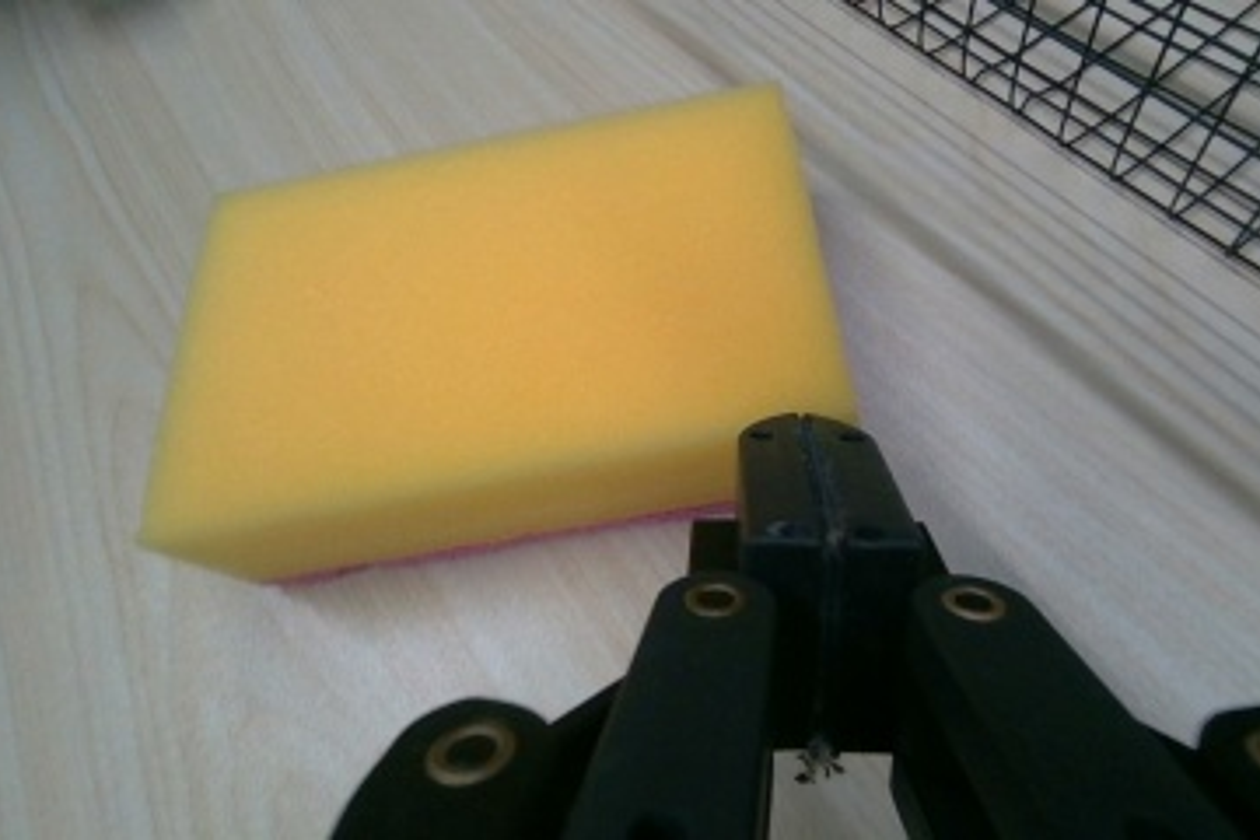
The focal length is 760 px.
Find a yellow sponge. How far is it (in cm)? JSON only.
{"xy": [505, 320], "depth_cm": 12.3}
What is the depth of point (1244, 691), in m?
0.11
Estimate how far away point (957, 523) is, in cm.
12.5
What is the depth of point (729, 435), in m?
0.09
